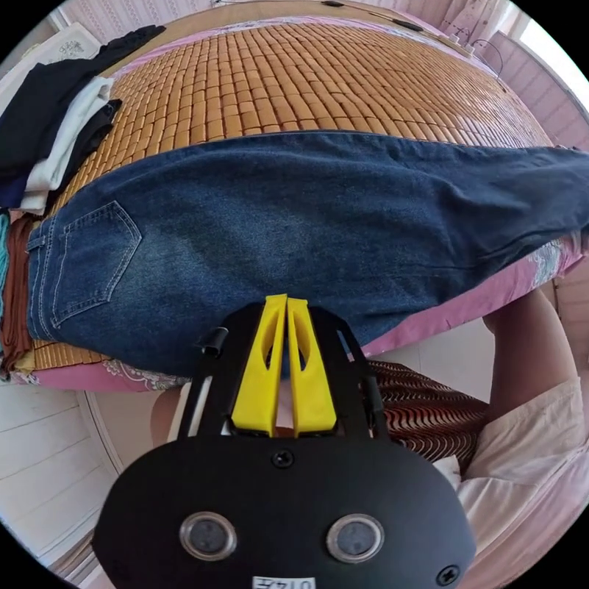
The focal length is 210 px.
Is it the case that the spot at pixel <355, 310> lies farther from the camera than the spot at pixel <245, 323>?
Yes
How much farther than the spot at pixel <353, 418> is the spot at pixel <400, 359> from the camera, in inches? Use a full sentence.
Seen from the camera, the spot at pixel <400, 359> lies further off than the spot at pixel <353, 418> by about 24.9 inches.
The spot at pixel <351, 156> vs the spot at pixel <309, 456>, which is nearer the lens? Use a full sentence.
Out of the spot at pixel <351, 156> and the spot at pixel <309, 456>, closest to the camera is the spot at pixel <309, 456>.
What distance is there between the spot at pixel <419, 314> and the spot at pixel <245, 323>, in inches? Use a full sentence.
Measured point to point, the spot at pixel <419, 314> and the spot at pixel <245, 323> are 7.4 inches apart.
